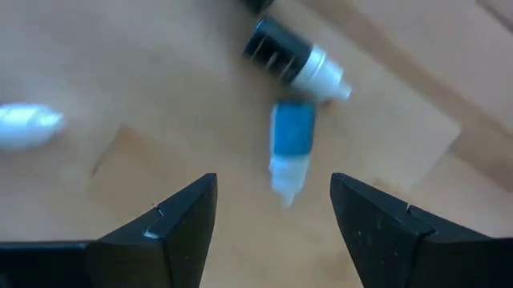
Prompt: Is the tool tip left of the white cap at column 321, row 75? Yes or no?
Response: Yes.

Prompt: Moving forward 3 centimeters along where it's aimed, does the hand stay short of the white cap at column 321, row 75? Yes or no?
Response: No.

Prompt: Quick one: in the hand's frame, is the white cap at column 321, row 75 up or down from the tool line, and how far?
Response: Up: 4.4 centimeters.

